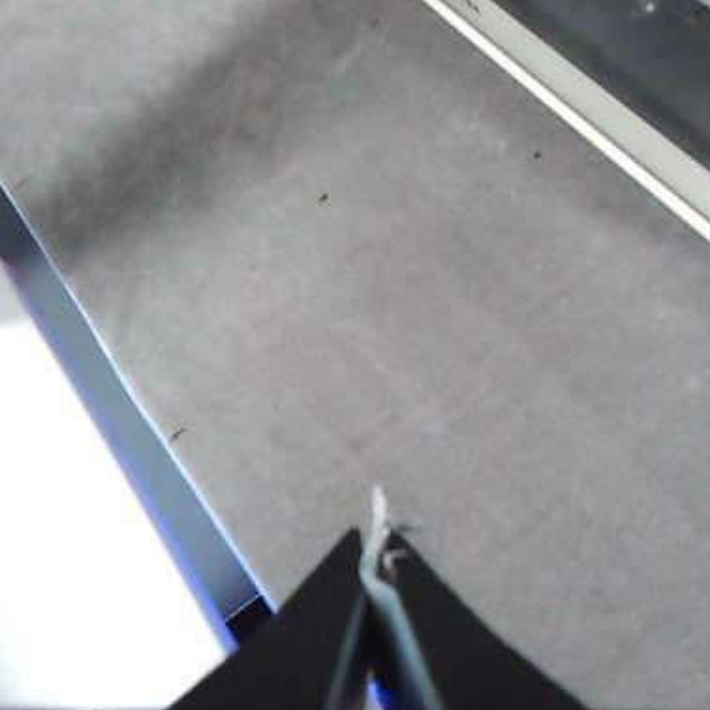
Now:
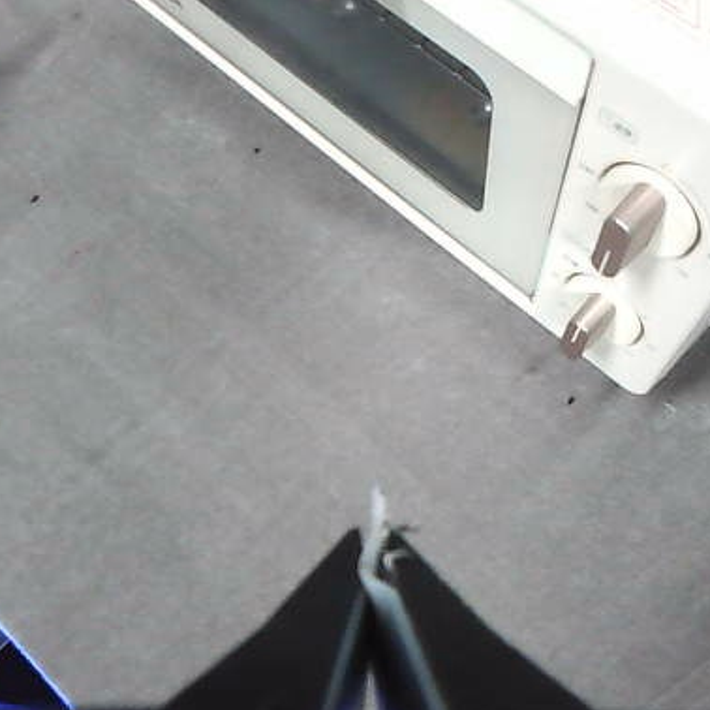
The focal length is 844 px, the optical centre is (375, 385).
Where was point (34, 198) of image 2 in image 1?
[323, 197]
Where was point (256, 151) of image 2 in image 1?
[536, 155]
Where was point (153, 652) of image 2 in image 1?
hidden
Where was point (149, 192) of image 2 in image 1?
[428, 194]
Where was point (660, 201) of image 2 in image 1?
out of view
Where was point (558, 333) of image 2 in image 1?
out of view
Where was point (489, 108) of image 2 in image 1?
out of view
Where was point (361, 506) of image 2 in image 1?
[617, 526]
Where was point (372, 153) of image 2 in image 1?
[665, 160]
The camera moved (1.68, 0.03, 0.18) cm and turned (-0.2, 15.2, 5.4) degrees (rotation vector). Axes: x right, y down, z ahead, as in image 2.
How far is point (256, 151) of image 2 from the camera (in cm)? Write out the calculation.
In image 1: (536, 155)
Lens distortion: small
Corrected for the turn = (536, 155) rotated by (0.2, -15.2, -5.4) degrees = (288, 151)
Parallax in x = 288 - 256 = 32 px
Pixels from centre = 288 - 375 = -87 px
Depth = (focal length · move right - pixels from centre · move ahead) / parallax = (844 · 1.68 - (-87) · 0.18) / 32 = (1417.92 - (-15.66)) / 32 = 1433.58 / 32 = 44.8 cm
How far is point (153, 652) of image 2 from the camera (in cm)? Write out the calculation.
In image 1: hidden, so can't triangulate
Depth ≈ 37.8 cm
